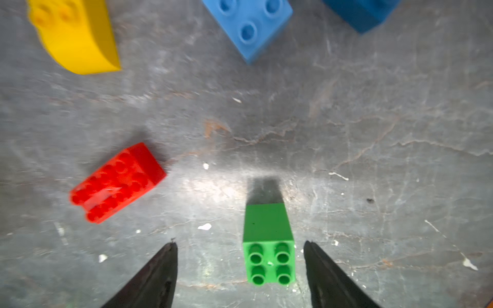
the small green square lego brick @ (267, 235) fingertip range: 2 centimetres
